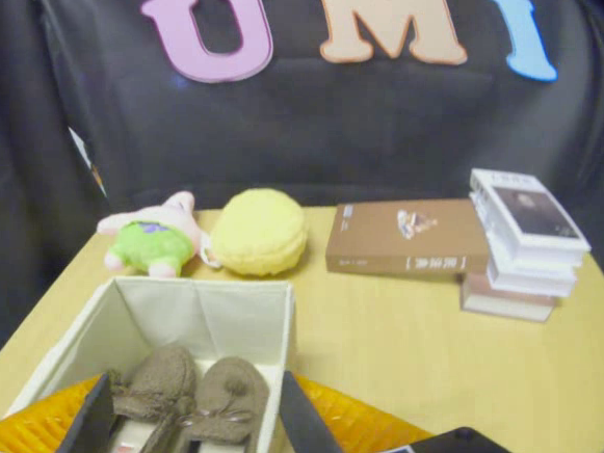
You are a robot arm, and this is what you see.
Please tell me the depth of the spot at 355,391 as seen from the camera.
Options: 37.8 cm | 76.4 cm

37.8 cm

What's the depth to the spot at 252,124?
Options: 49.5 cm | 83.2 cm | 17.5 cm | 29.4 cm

83.2 cm

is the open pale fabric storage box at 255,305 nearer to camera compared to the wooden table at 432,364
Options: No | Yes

Yes

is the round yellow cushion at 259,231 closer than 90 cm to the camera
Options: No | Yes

Yes

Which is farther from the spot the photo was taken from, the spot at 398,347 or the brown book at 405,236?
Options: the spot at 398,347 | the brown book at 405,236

the brown book at 405,236

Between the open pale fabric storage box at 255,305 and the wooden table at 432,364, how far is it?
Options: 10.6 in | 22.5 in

10.6 in

